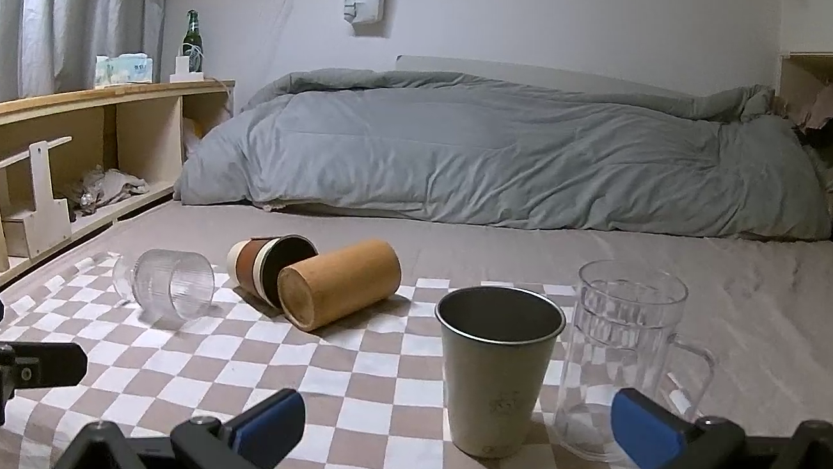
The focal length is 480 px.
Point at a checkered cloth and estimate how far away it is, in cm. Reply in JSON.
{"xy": [375, 452], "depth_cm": 30.9}
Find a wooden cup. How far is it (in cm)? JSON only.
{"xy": [325, 287], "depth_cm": 44.0}
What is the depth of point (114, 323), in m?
0.42
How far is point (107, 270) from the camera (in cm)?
53.3
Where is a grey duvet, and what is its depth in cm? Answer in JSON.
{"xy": [425, 146], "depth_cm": 113.2}
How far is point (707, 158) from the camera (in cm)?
125.2
